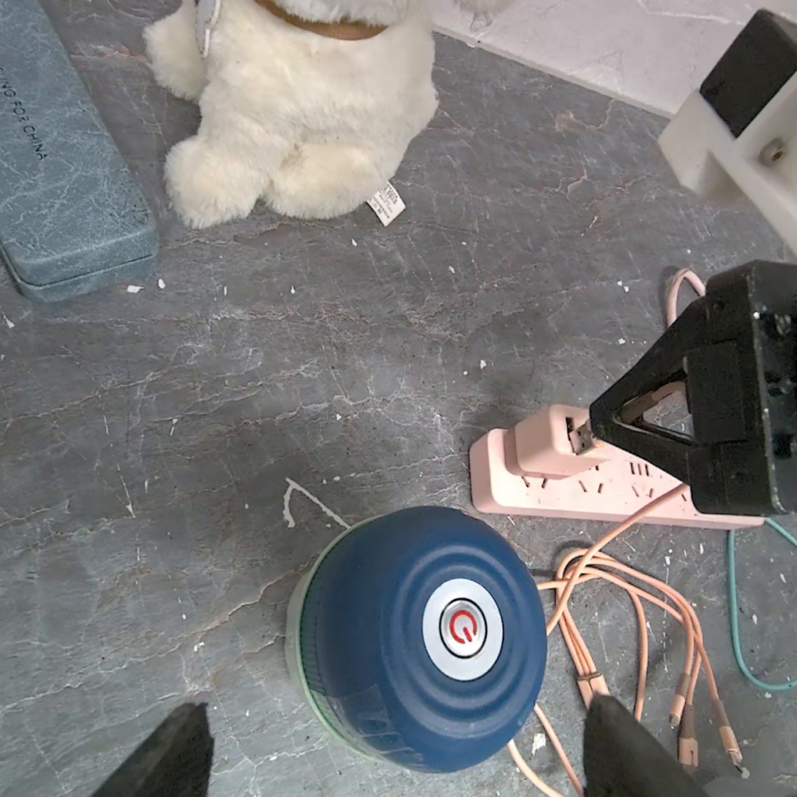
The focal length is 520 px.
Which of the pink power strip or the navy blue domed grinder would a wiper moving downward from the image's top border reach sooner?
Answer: The pink power strip.
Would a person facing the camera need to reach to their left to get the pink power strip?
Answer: Yes.
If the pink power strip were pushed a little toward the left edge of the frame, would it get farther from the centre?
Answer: No.
